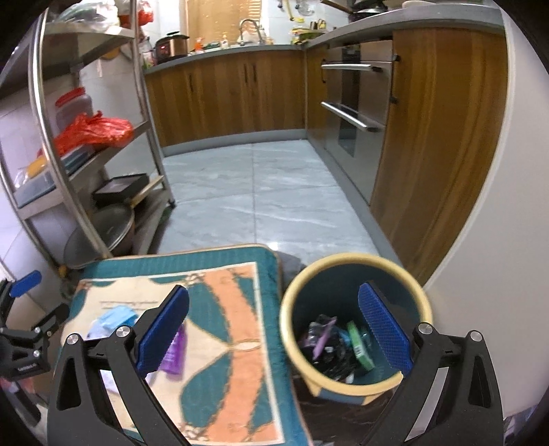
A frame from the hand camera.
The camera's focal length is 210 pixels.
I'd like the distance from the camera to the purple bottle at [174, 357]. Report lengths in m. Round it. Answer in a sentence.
The camera sees the purple bottle at [174, 357] at a depth of 0.25 metres.
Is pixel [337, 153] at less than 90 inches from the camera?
yes
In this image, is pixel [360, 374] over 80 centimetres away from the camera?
no
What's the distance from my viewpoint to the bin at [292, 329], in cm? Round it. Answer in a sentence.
The bin at [292, 329] sits 29 centimetres from the camera.
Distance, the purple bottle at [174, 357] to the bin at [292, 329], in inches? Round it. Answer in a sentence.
The segment joining the purple bottle at [174, 357] and the bin at [292, 329] has a length of 7 inches.
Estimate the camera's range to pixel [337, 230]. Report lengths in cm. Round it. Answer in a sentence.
The camera is separated from pixel [337, 230] by 82 centimetres.
